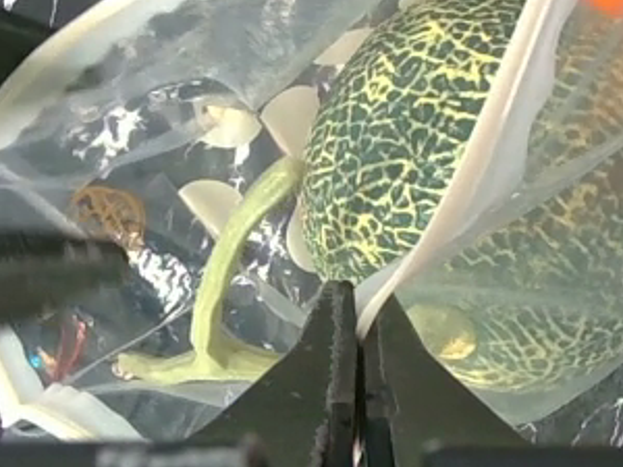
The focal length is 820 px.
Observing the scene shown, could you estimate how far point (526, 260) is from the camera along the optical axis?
0.621 feet

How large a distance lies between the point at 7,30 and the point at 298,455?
0.397 feet

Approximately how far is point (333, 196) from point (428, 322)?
0.151 ft

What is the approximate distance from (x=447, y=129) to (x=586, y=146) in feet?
0.109

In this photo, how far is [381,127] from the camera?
0.205 metres

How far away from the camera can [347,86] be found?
21.2cm

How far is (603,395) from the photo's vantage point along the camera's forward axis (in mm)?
347

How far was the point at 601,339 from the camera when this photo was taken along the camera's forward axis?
0.209 meters

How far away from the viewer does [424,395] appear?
9.2 centimetres

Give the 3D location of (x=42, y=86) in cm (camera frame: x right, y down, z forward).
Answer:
(-5.8, -3.2, 17.8)

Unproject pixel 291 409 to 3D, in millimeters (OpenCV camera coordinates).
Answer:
(-2, 19, 89)

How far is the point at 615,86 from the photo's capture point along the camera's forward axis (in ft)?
0.637

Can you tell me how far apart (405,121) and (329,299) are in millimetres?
80

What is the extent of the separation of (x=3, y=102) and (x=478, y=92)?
0.107m

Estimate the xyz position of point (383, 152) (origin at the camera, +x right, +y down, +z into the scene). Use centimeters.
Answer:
(1.8, -2.1, 20.4)

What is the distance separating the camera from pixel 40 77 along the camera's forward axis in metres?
0.176

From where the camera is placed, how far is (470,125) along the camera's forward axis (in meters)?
0.192
